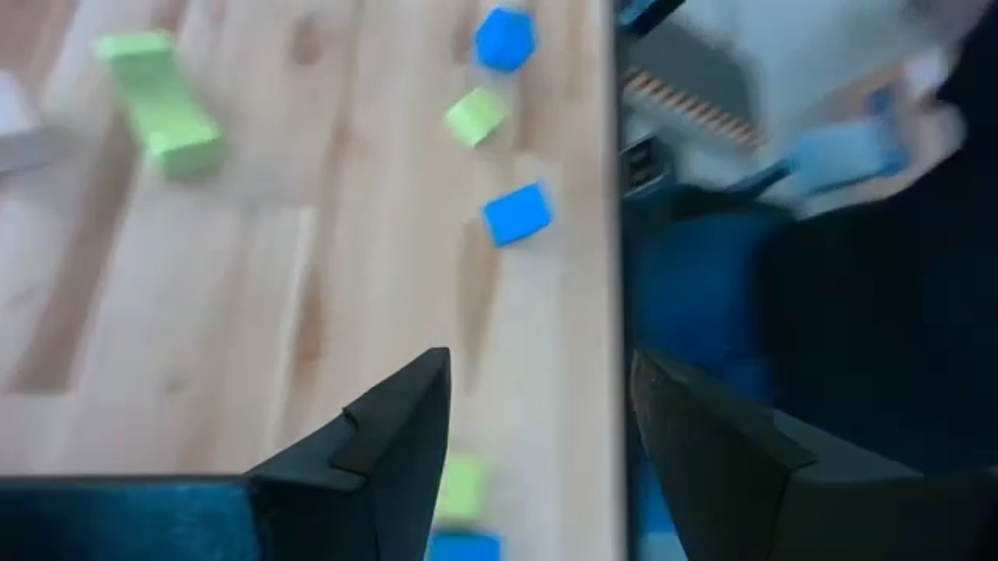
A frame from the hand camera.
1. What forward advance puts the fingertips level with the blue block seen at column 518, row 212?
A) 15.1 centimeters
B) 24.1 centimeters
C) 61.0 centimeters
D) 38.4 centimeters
B)
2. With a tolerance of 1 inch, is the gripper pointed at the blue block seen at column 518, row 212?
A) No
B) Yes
B)
